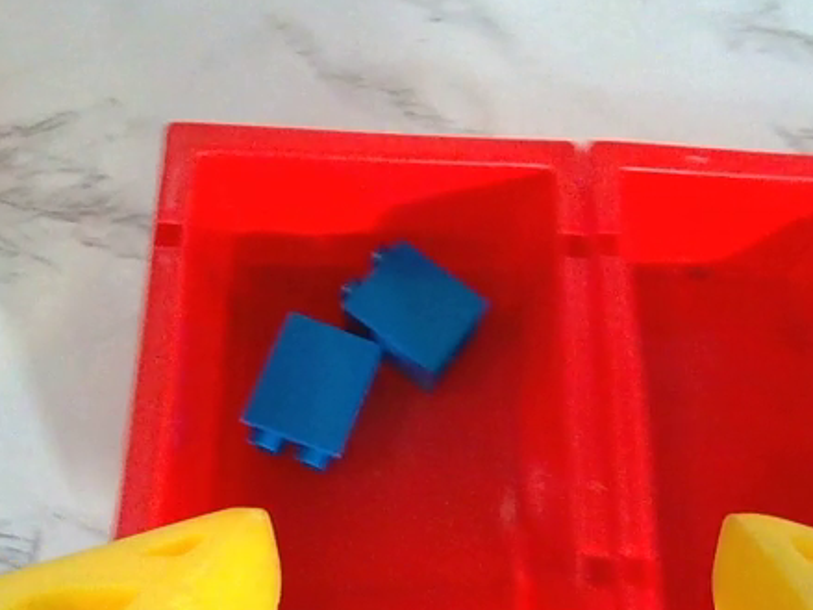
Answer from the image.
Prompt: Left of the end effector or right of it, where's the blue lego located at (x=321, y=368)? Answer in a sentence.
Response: I'm going with left.

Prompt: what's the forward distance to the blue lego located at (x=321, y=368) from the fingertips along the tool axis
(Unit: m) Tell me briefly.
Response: Looks like 0.125 m.

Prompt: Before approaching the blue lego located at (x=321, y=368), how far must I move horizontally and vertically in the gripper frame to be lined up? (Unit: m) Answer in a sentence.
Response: Move the gripper 0.057 m left and 0.054 m down.

